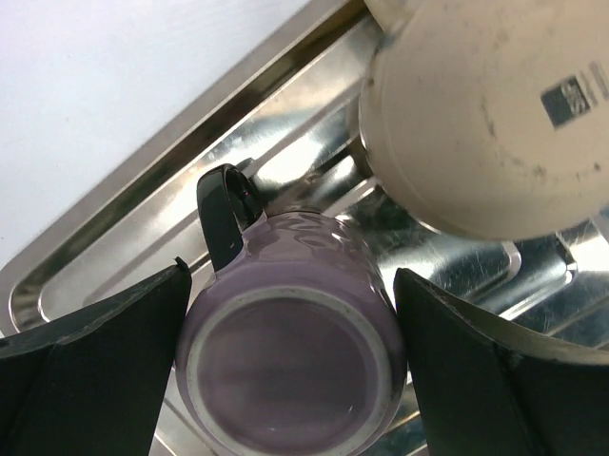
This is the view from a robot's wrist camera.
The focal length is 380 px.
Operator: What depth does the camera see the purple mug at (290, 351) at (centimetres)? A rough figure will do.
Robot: 11 cm
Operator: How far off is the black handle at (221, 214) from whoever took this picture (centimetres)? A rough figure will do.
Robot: 13 cm
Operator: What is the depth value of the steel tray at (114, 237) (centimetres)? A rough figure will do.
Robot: 21 cm
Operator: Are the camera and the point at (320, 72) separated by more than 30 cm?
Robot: No
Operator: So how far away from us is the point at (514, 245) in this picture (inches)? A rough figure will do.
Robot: 8 in
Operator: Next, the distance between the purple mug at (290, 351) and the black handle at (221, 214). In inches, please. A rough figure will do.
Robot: 2 in
